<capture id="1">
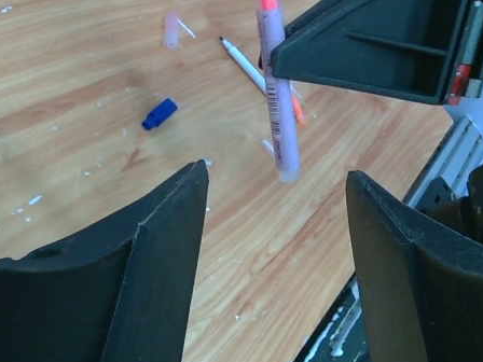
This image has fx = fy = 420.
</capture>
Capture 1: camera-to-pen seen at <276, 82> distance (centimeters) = 17.8
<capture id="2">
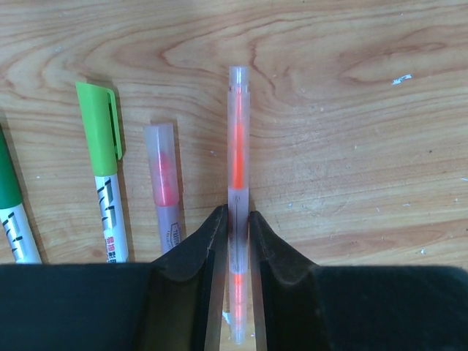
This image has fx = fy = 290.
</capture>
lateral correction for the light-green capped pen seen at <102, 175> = left
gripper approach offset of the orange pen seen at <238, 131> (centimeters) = 1.9
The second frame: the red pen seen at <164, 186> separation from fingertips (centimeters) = 4.0
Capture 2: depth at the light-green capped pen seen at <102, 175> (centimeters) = 13.2
